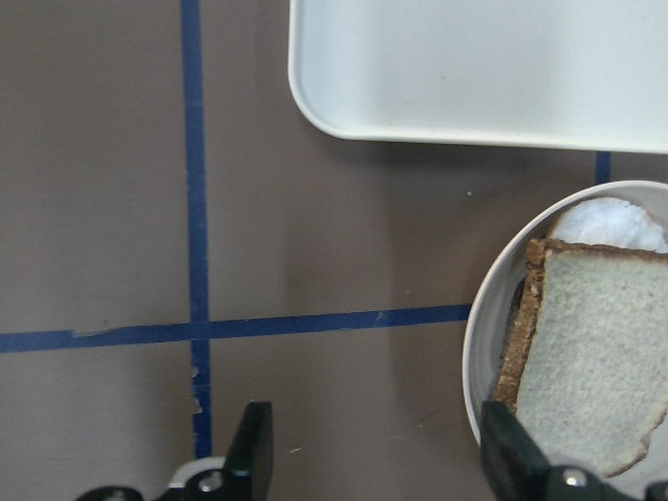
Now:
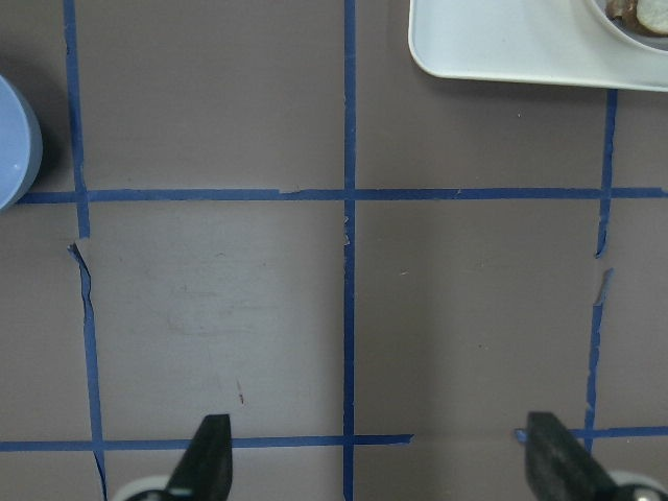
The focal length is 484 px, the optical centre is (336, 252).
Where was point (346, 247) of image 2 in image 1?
[196, 418]
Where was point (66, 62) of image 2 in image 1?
out of view
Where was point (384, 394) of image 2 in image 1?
out of view
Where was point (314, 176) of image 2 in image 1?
[136, 304]
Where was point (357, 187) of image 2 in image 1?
[212, 318]
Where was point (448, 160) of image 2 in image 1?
[361, 269]
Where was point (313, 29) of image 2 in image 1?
[123, 56]
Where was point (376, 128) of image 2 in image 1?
[241, 221]
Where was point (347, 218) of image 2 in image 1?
[196, 370]
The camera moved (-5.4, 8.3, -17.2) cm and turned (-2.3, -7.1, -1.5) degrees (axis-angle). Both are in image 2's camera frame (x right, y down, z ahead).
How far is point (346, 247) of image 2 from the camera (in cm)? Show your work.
Same point in image 1: (196, 418)
Lens distortion: small
Without the rotation = (196, 418) rotated by (2.3, 7.1, 1.5) degrees = (257, 390)
Parallax in y = 390 - 247 = 143 px
Pixels from centre = 390 - 252 = 138 px
Depth = (focal length * move down - pixels from centre * move ahead) / parallax = (484 * 8.3 - 138 * (-17.2)) / 143 = (4017.2 - (-2373.6)) / 143 = 6390.8 / 143 = 44.7 cm
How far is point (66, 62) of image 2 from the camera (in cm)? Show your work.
Same point in image 1: out of view, so can't triangulate
Depth by eye ~ 41.6 cm
